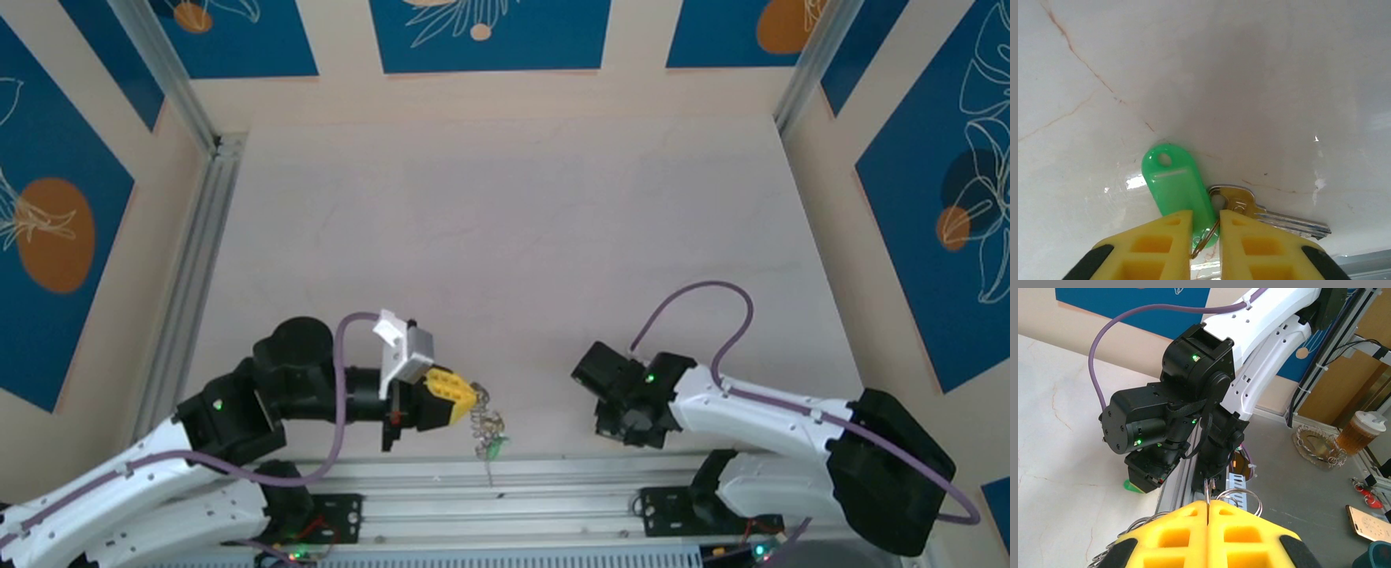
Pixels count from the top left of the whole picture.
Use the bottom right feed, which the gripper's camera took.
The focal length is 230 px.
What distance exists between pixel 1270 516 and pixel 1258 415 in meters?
0.361

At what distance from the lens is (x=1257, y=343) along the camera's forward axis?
0.993ft

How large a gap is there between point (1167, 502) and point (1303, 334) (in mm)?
376

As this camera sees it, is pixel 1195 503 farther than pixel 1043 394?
No

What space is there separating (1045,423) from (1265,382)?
0.449 m

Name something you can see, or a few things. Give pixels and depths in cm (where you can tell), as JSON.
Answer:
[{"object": "keyring", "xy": [1239, 490]}, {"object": "drink cup", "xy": [1362, 431], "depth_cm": 67.0}, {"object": "phone", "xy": [1368, 521], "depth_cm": 51.5}]

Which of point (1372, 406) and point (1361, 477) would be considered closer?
point (1361, 477)

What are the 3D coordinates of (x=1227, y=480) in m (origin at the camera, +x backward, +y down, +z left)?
(-0.503, 0.116, -0.050)

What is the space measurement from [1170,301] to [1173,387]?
18.16 inches

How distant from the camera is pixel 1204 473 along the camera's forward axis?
1.584ft

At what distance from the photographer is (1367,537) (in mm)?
480

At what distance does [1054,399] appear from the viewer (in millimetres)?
529

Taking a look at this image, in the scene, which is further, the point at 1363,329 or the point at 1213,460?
the point at 1363,329

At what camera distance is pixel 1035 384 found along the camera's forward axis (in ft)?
1.798

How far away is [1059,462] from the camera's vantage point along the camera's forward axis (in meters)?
0.415

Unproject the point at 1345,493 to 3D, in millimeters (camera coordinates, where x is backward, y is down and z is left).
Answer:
(-587, 169, -363)

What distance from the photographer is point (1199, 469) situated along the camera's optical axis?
1.607 feet

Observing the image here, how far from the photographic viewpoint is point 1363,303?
1.828 feet
